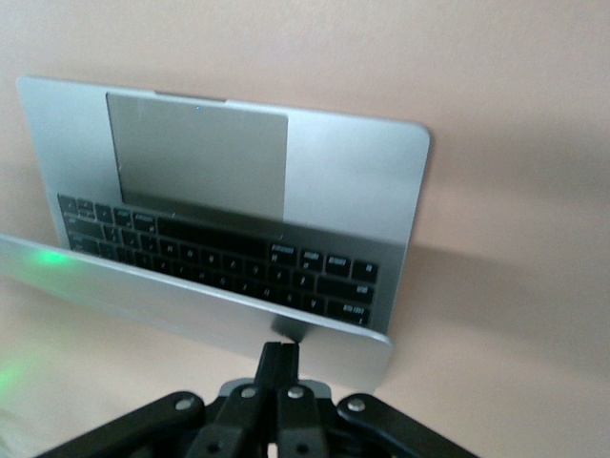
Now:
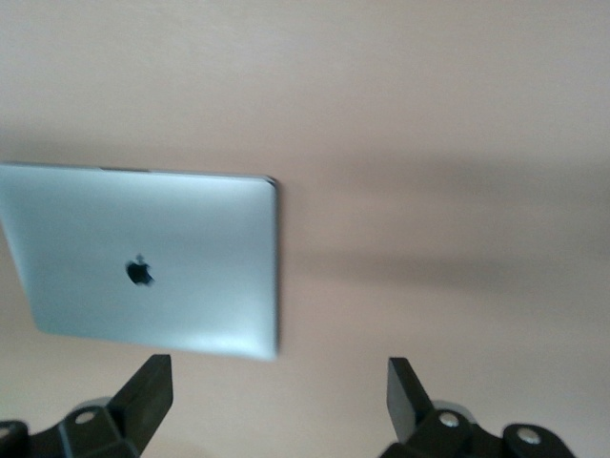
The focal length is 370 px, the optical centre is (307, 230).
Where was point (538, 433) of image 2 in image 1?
on the gripper
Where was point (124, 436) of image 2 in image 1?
on the gripper
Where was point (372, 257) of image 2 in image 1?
[567, 273]
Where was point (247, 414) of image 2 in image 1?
hidden
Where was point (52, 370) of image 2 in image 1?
[89, 346]
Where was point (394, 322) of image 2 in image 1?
[574, 375]
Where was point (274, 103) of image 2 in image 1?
out of view
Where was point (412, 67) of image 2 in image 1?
out of view
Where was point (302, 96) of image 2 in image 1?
out of view
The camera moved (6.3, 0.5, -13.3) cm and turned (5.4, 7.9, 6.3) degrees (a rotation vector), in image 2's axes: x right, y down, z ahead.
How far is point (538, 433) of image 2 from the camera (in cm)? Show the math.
Same point in image 1: it moves with the camera, so can't triangulate
Depth ≈ 9.4 cm
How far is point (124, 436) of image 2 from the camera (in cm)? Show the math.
Same point in image 1: it moves with the camera, so can't triangulate
Depth ≈ 11.3 cm
